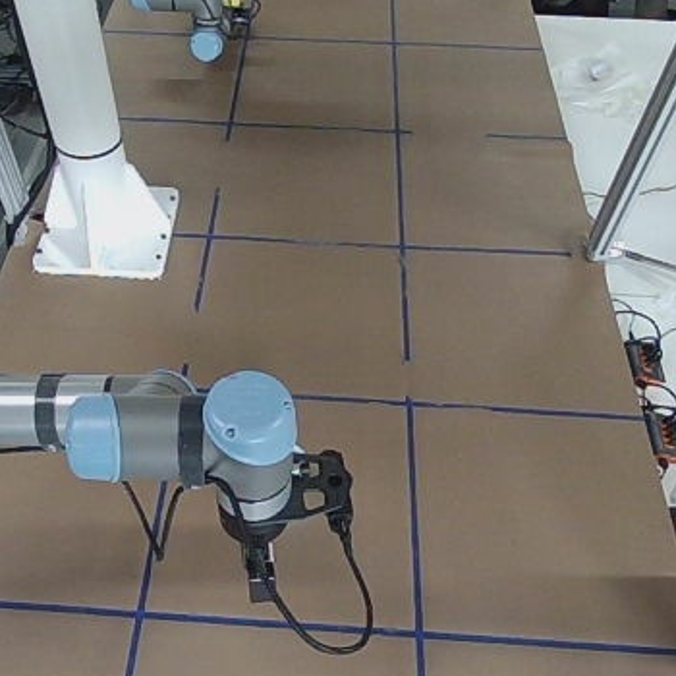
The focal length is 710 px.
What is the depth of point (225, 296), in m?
1.388
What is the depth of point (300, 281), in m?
1.410
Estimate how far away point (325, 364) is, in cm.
129.0
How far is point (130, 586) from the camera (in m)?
1.047
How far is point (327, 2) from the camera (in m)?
2.066
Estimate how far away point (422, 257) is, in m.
1.450
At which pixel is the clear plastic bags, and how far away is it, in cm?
(597, 85), 195.3 cm
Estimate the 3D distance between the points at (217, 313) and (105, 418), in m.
0.788
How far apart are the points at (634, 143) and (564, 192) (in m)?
0.344
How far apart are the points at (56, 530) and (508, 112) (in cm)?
144.5
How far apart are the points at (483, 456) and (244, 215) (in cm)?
73.0
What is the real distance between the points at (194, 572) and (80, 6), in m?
0.870
